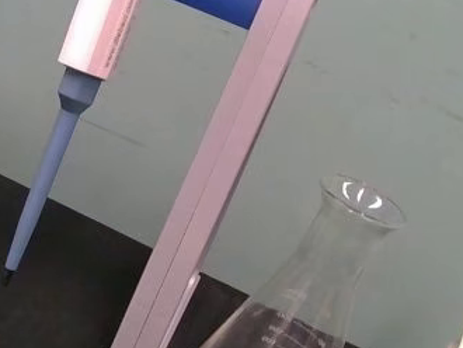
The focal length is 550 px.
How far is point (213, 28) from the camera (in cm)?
62.6
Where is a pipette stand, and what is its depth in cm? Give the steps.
Position in the image: (170, 278)
Edges: (199, 148), (243, 168)
Size in pixels = sqrt((243 - 199)^2 + (168 - 148)^2) = 48 px
Physical size: about 2.1 cm
Distance from the camera = focal length * physical size / size in pixels = 550 * 2.1 / 48 = 24.1 cm
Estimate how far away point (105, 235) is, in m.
0.438
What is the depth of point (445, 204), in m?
0.597
